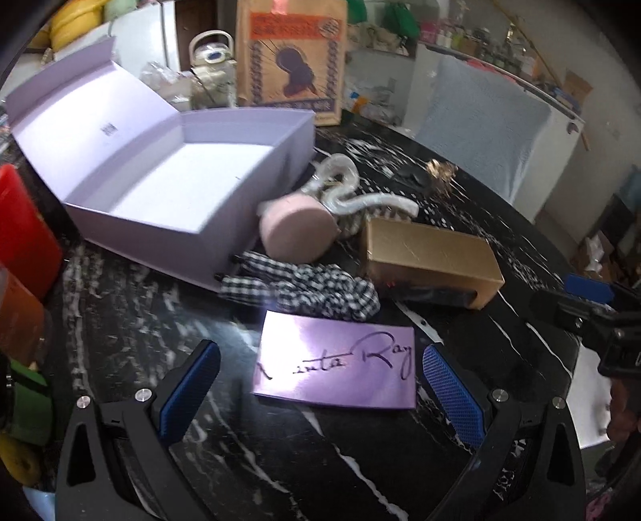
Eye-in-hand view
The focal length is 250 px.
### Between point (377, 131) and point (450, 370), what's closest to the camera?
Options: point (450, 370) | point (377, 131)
point (450, 370)

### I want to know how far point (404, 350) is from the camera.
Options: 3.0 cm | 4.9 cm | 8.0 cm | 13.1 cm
13.1 cm

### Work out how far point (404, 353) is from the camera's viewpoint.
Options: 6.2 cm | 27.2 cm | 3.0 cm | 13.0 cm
13.0 cm

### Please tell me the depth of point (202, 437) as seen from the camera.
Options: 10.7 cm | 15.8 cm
10.7 cm

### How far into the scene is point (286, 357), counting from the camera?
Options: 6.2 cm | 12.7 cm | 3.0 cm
12.7 cm

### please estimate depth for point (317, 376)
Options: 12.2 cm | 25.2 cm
12.2 cm

